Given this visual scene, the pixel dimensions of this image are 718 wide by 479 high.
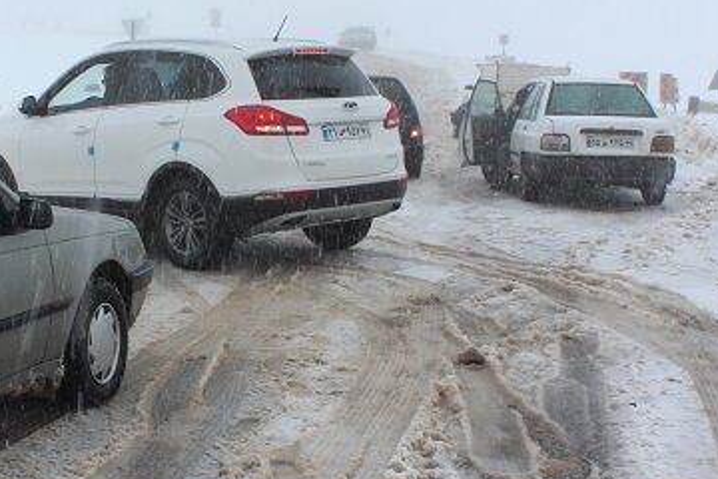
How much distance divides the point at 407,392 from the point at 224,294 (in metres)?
2.49

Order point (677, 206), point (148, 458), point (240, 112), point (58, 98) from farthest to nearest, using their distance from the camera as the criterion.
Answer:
point (677, 206)
point (58, 98)
point (240, 112)
point (148, 458)

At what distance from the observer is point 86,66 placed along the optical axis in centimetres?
917

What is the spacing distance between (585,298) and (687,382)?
1994mm

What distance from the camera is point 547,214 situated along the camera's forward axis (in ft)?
41.1

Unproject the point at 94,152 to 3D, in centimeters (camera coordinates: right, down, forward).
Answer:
(-213, -70, 889)

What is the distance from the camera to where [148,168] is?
340 inches

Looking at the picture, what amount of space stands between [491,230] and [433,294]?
129 inches

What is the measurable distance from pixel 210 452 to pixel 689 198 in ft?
33.5

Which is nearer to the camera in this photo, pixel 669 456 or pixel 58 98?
pixel 669 456

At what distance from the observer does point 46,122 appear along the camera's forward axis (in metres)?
9.22

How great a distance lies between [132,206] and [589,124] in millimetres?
6148

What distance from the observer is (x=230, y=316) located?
7248mm

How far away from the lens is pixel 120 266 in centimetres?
560

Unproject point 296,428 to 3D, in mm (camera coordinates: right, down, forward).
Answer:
(-286, 842, 5094)

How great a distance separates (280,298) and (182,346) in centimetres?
142

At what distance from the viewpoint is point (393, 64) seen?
49.1 metres

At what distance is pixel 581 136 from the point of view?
1296 centimetres

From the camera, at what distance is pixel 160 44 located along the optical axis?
881cm

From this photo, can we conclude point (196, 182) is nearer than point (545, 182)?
Yes

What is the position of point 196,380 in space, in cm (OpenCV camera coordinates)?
(-84, 73, 582)

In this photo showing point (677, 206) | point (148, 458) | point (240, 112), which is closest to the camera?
point (148, 458)

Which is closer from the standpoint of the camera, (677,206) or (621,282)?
(621,282)
